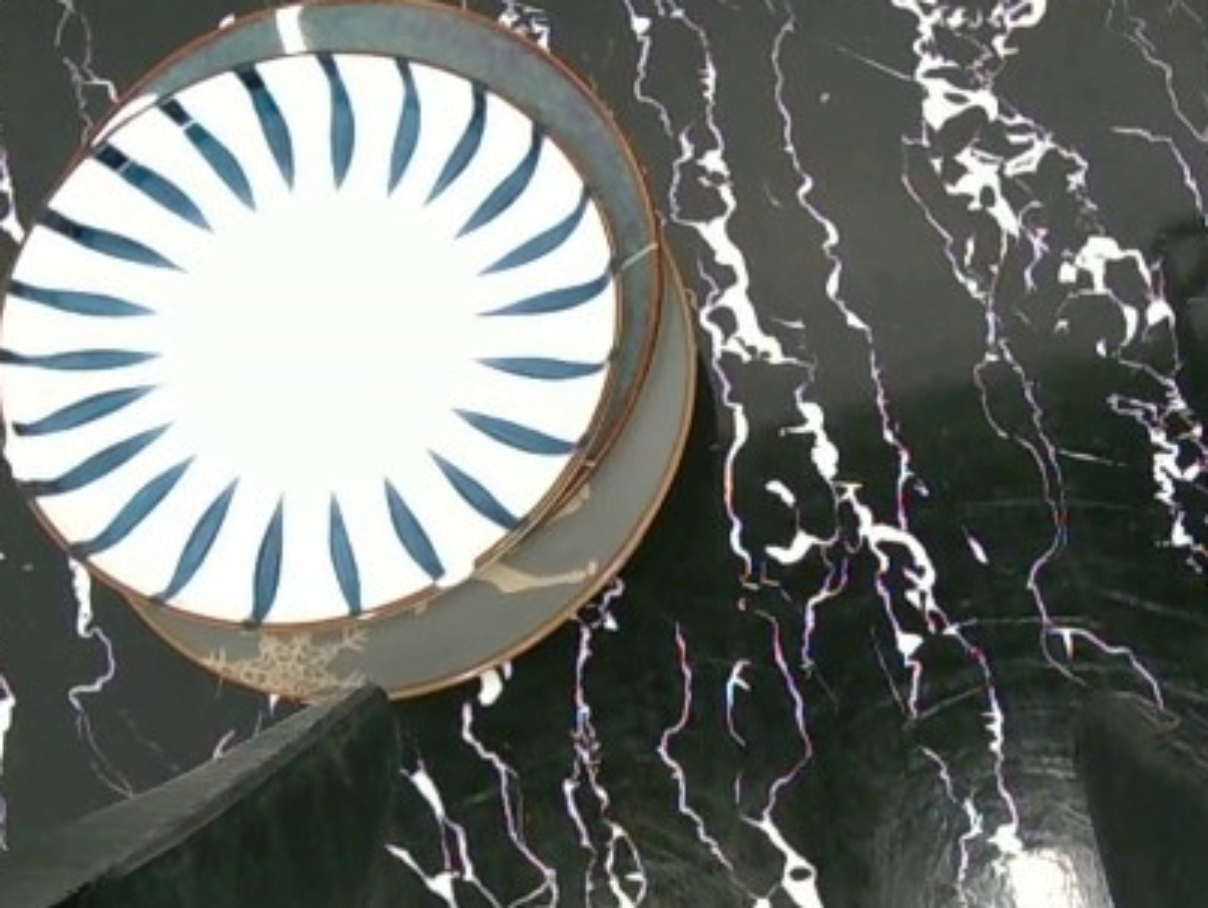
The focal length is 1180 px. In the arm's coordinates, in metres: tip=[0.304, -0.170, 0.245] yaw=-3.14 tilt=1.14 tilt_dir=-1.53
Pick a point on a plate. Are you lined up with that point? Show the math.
Plate: at (419, 650)
Going straight down, the gripper lands at: (799, 832)
Gap right in the picture ~ -0.120 m
Gap up in the picture ~ 0.053 m
Picture right, in the arm's axes = (cos(yaw), sin(yaw)) = (cos(-3.14), sin(-3.14)) = (-1.000, -0.002)
Picture up, in the arm's axes = (-sin(yaw), cos(yaw)) = (0.002, -1.000)
Move = gap right * picture right + gap up * picture up = -0.120 * (-1.000, -0.002) + 0.053 * (0.002, -1.000) = (0.120, -0.053) m
Goal = tip + move = (0.304, -0.170) + (0.120, -0.053) = (0.424, -0.223) m
Distance to move = sqrt(0.120**2 + (-0.053)**2) = 0.131 m
Lined up (within 0.02 m)? 0.131 >= 0.02, so no
